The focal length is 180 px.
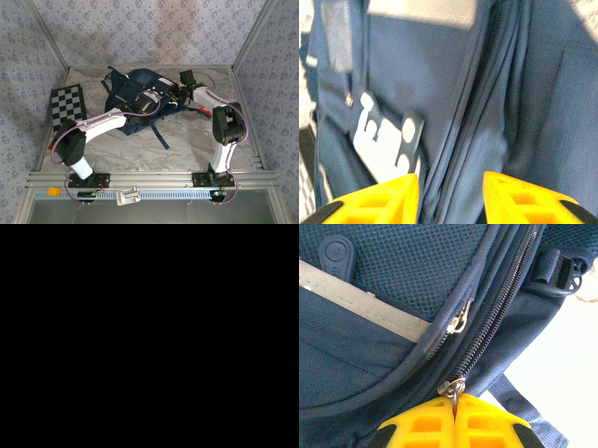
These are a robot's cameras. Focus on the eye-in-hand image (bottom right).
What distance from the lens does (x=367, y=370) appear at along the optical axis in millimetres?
86

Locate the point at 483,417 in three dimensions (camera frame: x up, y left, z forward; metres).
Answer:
(-0.031, -0.013, 0.070)

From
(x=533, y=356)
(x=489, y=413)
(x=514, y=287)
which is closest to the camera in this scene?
(x=489, y=413)

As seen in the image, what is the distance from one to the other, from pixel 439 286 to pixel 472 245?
0.083ft

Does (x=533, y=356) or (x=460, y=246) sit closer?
(x=460, y=246)

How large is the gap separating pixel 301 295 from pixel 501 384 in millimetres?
179

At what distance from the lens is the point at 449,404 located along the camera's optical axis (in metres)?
0.08

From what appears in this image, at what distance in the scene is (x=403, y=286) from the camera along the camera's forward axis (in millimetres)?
82

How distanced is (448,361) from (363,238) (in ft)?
0.22

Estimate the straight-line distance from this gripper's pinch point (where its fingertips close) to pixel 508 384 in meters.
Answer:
0.12

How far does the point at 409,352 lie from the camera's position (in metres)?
0.08

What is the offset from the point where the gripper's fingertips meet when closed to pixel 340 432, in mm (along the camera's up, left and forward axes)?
(-15, 58, 1)

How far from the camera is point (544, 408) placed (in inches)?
7.86

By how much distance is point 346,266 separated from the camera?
0.08m

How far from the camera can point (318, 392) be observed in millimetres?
84

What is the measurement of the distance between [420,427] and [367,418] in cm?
4.1

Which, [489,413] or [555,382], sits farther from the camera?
[555,382]

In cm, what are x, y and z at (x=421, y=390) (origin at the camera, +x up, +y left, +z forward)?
(-2.7, 1.5, 9.1)

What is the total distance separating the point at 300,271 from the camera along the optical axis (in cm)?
8.0

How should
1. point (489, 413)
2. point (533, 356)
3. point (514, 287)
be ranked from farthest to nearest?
point (533, 356), point (514, 287), point (489, 413)

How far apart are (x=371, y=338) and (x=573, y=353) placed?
0.21 meters

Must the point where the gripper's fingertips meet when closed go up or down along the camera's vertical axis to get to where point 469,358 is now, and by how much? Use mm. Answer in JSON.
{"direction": "up", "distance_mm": 24}

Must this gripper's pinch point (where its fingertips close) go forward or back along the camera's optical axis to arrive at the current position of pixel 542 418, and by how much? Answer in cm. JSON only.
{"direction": "forward", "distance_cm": 10.5}

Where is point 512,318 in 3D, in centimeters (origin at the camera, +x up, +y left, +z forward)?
(1.2, -4.2, 12.5)

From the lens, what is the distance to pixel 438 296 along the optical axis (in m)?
0.08

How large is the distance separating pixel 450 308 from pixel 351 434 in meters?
0.08
